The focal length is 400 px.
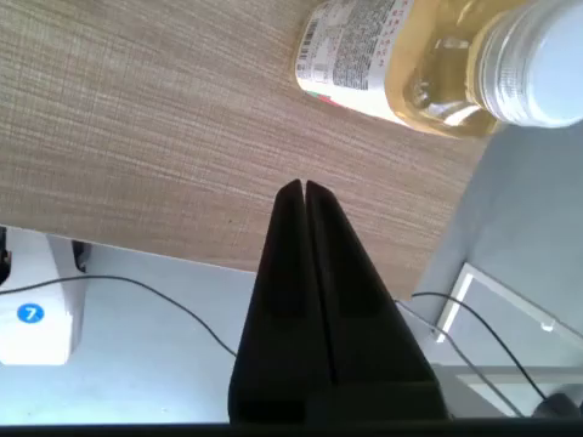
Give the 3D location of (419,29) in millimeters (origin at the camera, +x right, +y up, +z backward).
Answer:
(48, 72, -152)

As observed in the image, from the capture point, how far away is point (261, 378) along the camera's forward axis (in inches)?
2.60

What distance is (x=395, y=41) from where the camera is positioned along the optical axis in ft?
0.527

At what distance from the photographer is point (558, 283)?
5.495ft

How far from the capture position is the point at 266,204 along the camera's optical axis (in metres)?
0.310

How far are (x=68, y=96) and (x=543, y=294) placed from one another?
1897mm

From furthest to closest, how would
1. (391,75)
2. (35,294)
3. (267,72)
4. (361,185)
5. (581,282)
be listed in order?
(581,282) > (35,294) > (361,185) > (267,72) > (391,75)

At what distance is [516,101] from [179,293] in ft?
3.858

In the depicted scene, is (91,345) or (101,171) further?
(91,345)

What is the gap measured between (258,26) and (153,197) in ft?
0.446

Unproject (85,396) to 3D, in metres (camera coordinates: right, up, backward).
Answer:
(-0.650, -0.563, -1.209)

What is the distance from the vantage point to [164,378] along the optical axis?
4.230 ft

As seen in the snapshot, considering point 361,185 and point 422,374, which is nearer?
point 422,374

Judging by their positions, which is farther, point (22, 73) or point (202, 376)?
point (202, 376)

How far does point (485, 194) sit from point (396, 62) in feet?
4.701

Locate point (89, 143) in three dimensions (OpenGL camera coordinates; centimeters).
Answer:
(-13.1, 4.9, -24.9)

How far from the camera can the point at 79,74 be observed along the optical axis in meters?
0.232

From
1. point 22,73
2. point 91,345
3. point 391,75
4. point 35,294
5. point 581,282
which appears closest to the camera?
point 391,75

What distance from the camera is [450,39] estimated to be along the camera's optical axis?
143 millimetres

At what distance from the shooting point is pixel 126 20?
231mm

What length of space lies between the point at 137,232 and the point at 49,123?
92 millimetres

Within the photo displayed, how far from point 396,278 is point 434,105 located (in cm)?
25.6

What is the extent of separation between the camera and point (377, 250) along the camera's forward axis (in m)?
0.366
